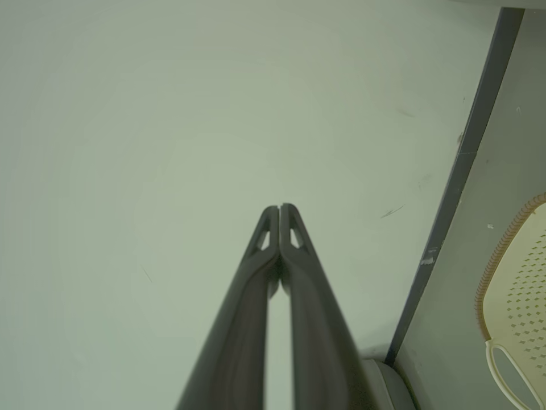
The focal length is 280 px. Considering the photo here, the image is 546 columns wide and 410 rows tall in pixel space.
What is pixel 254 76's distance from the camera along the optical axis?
449 mm

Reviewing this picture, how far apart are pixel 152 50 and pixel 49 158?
243 mm

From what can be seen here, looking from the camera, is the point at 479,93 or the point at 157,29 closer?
the point at 157,29

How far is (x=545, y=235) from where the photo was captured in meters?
0.383

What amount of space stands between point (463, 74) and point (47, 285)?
3.030 ft

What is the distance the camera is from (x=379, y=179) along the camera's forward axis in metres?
0.589

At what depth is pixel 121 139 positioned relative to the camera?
0.451m

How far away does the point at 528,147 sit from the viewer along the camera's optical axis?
1.501 feet

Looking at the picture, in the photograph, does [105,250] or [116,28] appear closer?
[116,28]

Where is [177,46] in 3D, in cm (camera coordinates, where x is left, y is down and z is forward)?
(14.5, -24.0, 41.7)

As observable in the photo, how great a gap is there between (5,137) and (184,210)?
0.993 ft

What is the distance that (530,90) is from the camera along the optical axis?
1.434 feet

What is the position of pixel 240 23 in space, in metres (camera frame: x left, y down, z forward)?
(0.049, -0.275, 0.419)

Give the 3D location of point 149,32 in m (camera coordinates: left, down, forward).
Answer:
(0.181, -0.254, 0.402)

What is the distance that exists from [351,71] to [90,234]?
0.569m

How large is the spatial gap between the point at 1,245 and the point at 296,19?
2.191 ft

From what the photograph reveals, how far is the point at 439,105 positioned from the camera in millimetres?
536

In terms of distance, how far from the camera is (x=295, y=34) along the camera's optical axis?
1.446ft

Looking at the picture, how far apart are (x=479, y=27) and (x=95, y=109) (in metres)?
0.663

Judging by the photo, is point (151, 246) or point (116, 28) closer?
point (116, 28)

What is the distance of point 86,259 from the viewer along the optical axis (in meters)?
0.555
